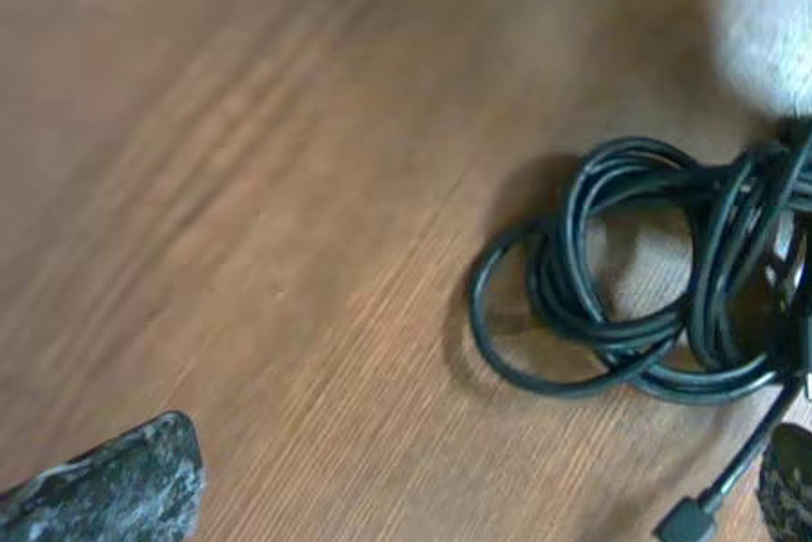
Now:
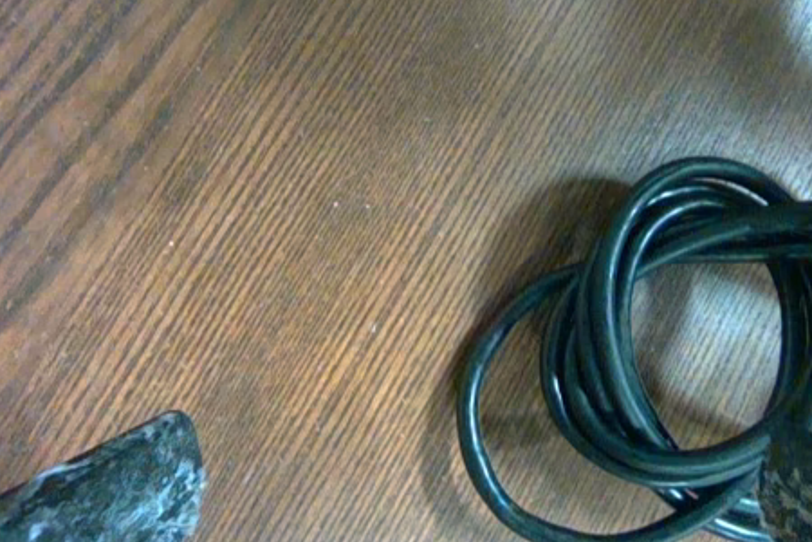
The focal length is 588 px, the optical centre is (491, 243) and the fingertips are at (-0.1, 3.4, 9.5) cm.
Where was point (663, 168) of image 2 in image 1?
[609, 144]
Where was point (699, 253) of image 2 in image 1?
[630, 199]
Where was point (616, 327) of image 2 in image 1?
[574, 242]
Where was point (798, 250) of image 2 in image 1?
[699, 197]
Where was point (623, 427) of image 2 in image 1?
[577, 309]
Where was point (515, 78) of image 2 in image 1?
[515, 87]
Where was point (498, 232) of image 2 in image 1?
[501, 187]
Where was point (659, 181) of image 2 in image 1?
[604, 151]
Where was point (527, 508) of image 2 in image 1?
[512, 367]
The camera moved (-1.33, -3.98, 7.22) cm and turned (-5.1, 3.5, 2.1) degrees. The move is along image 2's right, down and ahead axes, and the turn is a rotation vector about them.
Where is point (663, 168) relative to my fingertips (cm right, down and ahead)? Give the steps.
Same point in image 1: (609, 144)
Lens distortion: small
Corrected for the turn = (609, 144) rotated by (5.1, -3.5, -2.1) degrees = (569, 87)
Disparity in x = 569 - 663 = -94 px
Pixels from centre = 569 - 491 = 78 px
Depth = (focal length * move right - pixels from centre * move ahead) / disparity = (588 * (-1.33) - 78 * 7.22) / (-94) = (-782.04 - 563.16) / (-94) = -1345.2 / (-94) = 14.3 cm
Right of the camera = (x - centre x) * depth / focal length = (663 - 491) * 14.3 / 588 = 4.2 cm
Down from the camera = (y - centre y) * depth / focal length = (168 - 243) * 14.3 / 588 = -1.8 cm
From the fingertips = (right, down, depth) - fingertips = (4.2, -1.8, 14.3) - (-0.1, 3.4, 9.5) = (4.3, -5.2, 4.8) cm
Between the fingers? no
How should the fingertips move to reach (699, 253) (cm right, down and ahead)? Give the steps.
Same point in image 1: (630, 199)
Lens distortion: small
Corrected for the turn = (630, 199) rotated by (5.1, -3.5, -2.1) degrees = (591, 142)
Disparity in y = 142 - 253 = -111 px
Pixels from centre = 142 - 243 = -101 px
Depth = (focal length * move down - pixels from centre * move ahead) / disparity = (588 * (-3.98) - (-101) * 7.22) / (-111) = (-2340.24 - (-729.22)) / (-111) = -1611.02 / (-111) = 14.5 cm
Right of the camera = (x - centre x) * depth / focal length = (699 - 491) * 14.5 / 588 = 5.1 cm
Down from the camera = (y - centre y) * depth / focal length = (253 - 243) * 14.5 / 588 = 0.2 cm
From the fingertips = (right, down, depth) - fingertips = (5.1, 0.2, 14.5) - (-0.1, 3.4, 9.5) = (5.2, -3.2, 5.0) cm
Between the fingers? no
